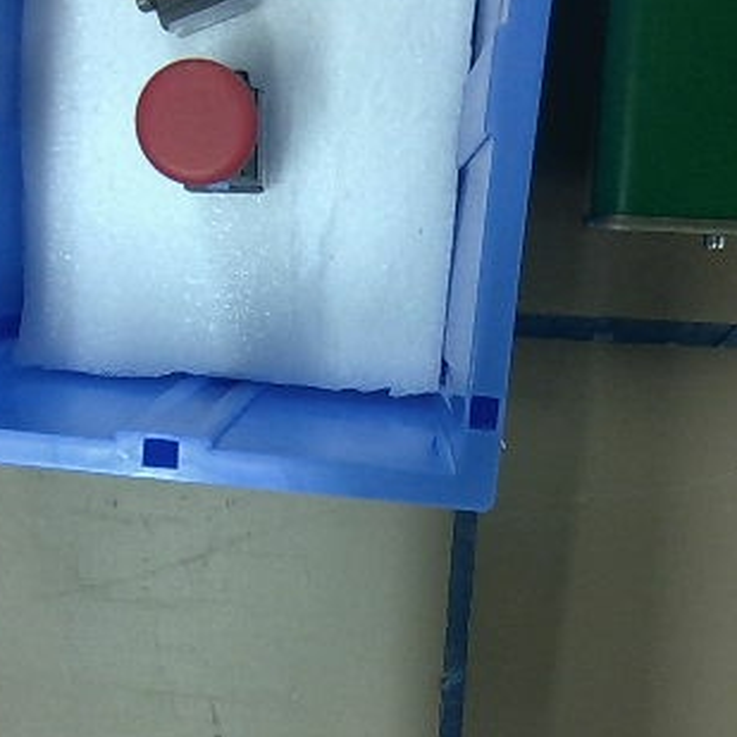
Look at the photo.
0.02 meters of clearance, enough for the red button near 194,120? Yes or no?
No.
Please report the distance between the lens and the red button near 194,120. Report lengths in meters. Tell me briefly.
In this image, the depth of the red button near 194,120 is roughly 0.342 meters.
